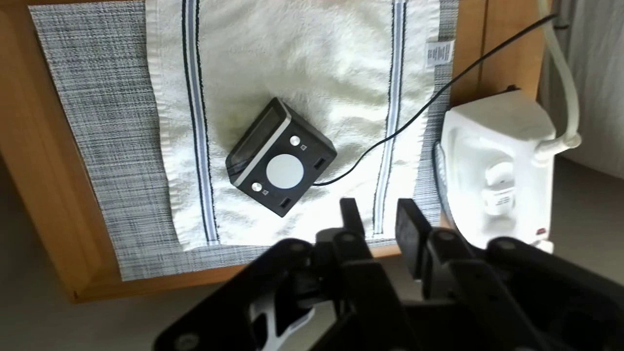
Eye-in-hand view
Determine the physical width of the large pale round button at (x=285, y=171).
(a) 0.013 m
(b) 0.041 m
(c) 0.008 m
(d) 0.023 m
(b)
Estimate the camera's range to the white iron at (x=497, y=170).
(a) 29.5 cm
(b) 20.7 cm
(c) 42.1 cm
(c)
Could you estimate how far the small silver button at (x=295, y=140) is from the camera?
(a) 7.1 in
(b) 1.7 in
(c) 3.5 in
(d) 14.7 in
(d)
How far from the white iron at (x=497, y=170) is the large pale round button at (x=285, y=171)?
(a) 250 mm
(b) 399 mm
(a)
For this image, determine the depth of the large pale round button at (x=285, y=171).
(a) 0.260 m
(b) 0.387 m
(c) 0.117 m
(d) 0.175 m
(b)
